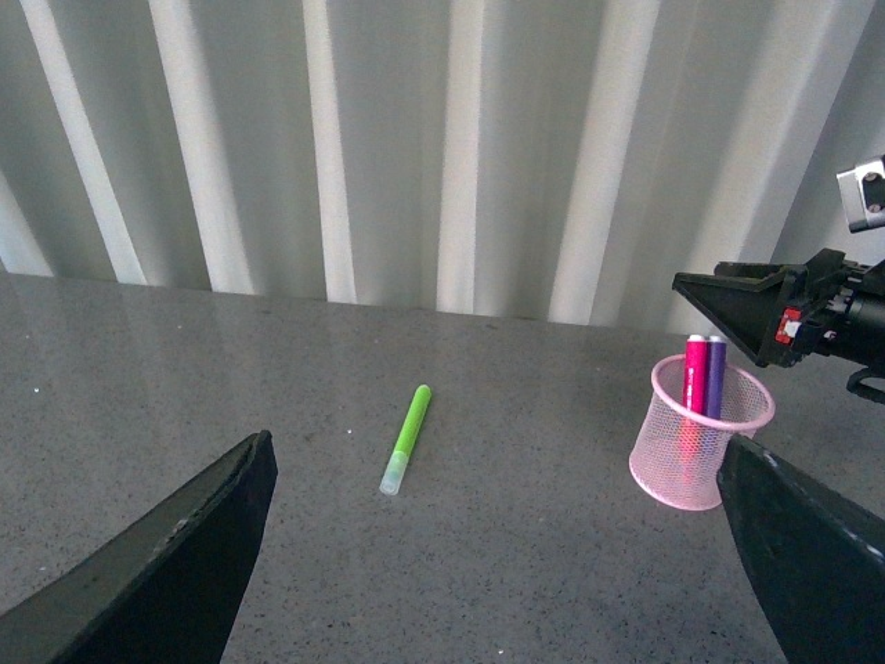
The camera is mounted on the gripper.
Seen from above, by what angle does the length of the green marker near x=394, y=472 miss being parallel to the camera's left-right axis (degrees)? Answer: 78
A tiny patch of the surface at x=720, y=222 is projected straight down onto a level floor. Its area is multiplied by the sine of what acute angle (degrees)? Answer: 2
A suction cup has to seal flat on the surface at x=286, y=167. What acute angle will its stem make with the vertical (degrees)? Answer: 86
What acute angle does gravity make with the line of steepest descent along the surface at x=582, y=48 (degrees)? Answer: 9
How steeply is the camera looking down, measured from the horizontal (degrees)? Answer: 31
